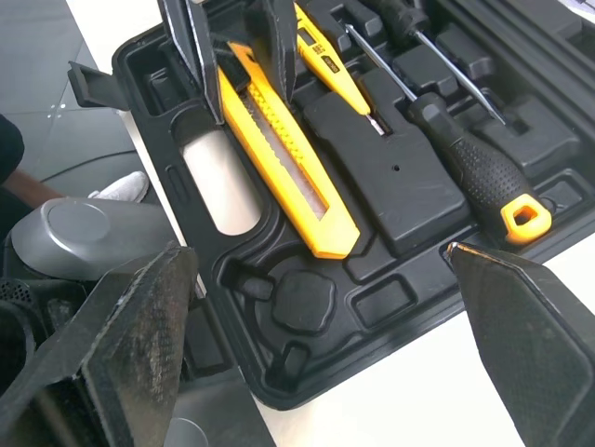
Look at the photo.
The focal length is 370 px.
How far is the surface at (478, 314) from where the picture was taken in mm? 86 millimeters
Which has the larger depth value, the surface at (313, 35) or the open tool case at (400, 176)? The surface at (313, 35)
What distance separates the yellow utility knife at (278, 157) from the camera in mm? 176 millimeters
Which of these is closer to the viewer: the surface at (23, 296) or the black-handled screwdriver at (478, 176)? The black-handled screwdriver at (478, 176)
What is the distance between the camera and the surface at (427, 413) in mm? 146 millimeters
